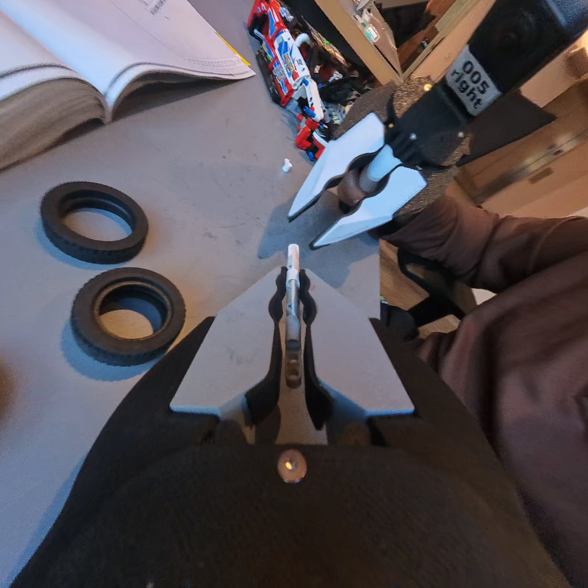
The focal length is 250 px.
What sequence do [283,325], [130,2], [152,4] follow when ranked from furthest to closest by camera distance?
[152,4] > [130,2] > [283,325]

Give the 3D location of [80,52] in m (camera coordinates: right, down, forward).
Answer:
(-0.128, -0.145, 0.148)

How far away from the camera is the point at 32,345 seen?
0.101 meters

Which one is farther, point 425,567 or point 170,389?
point 170,389

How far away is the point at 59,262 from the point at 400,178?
21.7cm

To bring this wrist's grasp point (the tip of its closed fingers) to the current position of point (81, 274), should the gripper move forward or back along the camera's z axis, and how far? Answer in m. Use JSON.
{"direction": "back", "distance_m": 0.030}

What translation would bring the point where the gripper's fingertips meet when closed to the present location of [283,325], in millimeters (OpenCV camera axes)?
(-8, 38, 28)

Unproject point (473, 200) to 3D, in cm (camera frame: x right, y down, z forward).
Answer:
(360.0, -188.5, 495.3)

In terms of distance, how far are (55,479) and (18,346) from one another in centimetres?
5.3

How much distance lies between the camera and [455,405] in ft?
0.214

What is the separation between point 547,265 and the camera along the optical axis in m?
0.328

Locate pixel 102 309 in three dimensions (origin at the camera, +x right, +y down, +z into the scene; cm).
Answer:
(-9.3, 0.8, 12.0)

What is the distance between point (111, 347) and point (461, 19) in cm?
704.6

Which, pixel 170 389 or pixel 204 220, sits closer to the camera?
pixel 170 389

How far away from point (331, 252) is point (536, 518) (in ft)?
0.911

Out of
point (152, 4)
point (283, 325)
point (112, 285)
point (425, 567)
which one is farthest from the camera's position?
point (152, 4)

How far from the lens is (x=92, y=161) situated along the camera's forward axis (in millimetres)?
149

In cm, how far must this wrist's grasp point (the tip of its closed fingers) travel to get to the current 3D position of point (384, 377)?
9.3

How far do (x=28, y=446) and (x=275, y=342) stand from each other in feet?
0.324

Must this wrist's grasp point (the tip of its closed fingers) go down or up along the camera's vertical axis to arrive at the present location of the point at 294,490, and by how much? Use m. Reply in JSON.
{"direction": "down", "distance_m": 0.052}

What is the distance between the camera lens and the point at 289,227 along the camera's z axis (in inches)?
9.37

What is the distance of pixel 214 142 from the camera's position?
0.223 m

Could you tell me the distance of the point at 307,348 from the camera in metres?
0.083

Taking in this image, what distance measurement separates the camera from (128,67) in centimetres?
15.8

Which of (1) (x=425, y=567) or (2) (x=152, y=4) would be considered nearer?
(1) (x=425, y=567)

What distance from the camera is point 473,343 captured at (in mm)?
303

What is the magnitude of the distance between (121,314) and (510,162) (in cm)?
636.8
